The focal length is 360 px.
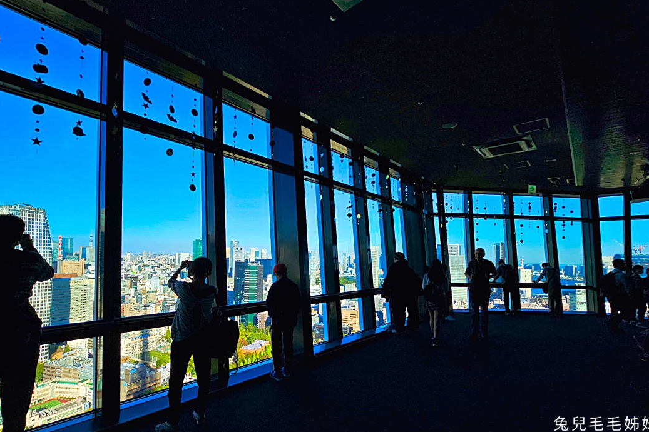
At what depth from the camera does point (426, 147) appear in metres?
7.18

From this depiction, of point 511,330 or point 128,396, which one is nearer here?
point 128,396

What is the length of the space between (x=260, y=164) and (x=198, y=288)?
2.44m

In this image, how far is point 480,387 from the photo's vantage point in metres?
3.99

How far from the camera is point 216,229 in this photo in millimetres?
4124

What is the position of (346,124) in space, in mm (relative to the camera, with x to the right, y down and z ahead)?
(358, -1531, 5994)

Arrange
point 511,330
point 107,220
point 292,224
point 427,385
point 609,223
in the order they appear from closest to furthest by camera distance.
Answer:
point 107,220
point 427,385
point 292,224
point 511,330
point 609,223

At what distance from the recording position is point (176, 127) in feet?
12.8

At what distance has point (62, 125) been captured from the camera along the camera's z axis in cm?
313

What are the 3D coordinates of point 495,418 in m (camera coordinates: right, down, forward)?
(1.52, 1.80, 3.22)

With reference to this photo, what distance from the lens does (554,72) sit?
4.17 meters

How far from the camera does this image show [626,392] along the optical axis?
12.7 feet

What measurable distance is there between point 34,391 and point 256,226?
9.25 feet

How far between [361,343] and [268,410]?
294 centimetres

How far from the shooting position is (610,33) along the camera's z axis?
3160 millimetres

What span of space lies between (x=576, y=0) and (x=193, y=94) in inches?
151

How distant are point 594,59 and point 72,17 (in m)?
4.93

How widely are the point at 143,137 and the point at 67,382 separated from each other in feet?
7.74

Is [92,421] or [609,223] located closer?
[92,421]

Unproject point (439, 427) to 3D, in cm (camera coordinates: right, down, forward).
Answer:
(96, 178, 304)

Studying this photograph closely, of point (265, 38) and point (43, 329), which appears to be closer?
point (43, 329)

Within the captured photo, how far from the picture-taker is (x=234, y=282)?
14.3 ft

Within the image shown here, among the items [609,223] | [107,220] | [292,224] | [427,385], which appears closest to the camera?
[107,220]
